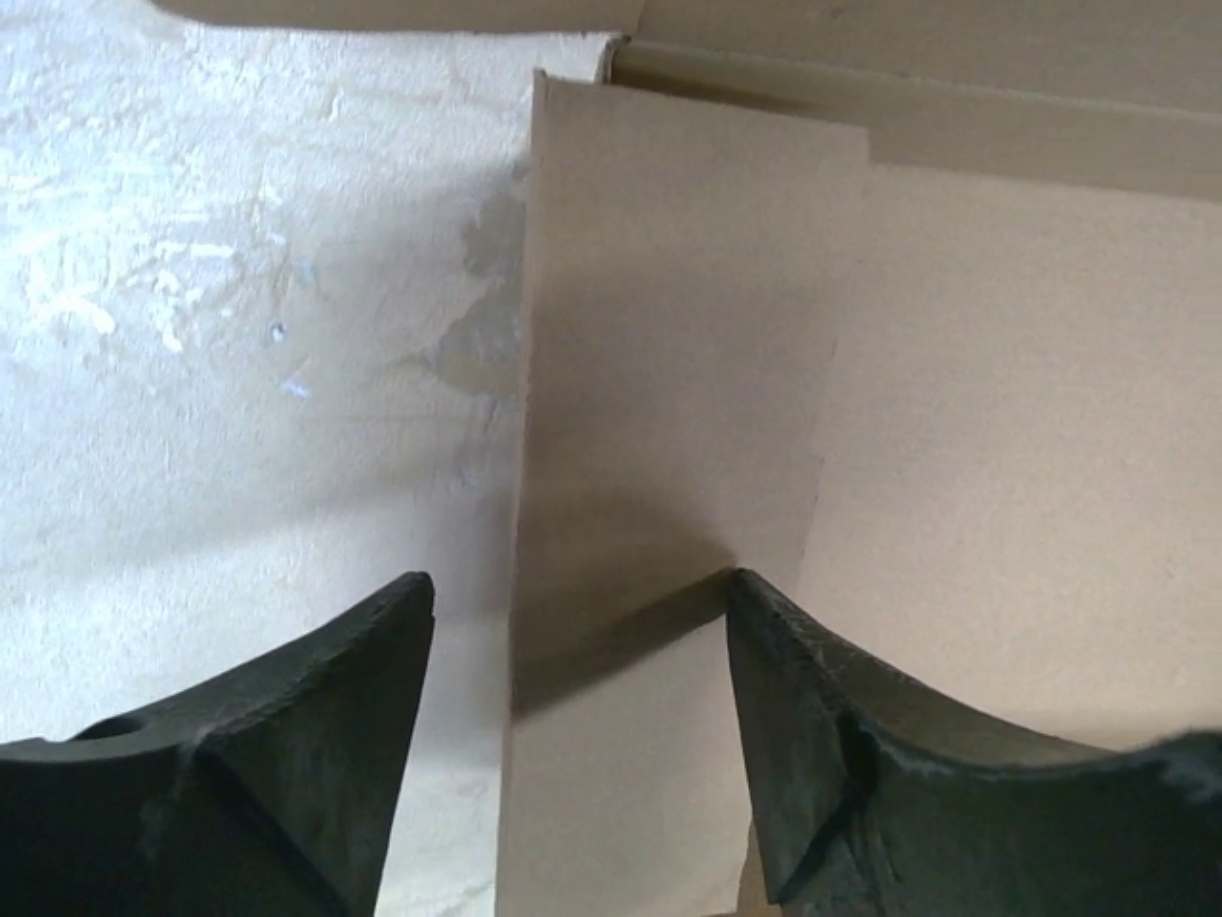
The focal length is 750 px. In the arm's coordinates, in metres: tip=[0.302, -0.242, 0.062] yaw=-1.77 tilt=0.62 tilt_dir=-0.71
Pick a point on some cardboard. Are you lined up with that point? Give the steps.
Cardboard: pixel (694, 247)
Going straight down, the gripper lands at: (579, 589)
Gap right in the image ≈ 0.021 m
Gap up in the image ≈ 0.066 m
Image right, in the arm's axes = (cos(yaw), sin(yaw)) = (cos(-1.77), sin(-1.77)) = (-0.198, -0.980)
Image up, in the arm's axes = (-sin(yaw), cos(yaw)) = (0.980, -0.198)
Move = gap right * image right + gap up * image up = 0.021 * (-0.198, -0.980) + 0.066 * (0.980, -0.198) = (0.061, -0.034) m
New position = tip + move = (0.302, -0.242) + (0.061, -0.034) = (0.363, -0.276) m
Distance to move = sqrt(0.061^2 + (-0.034)^2) = 0.070 m
Lined up (within 0.02 m)? 0.070 >= 0.02, so no
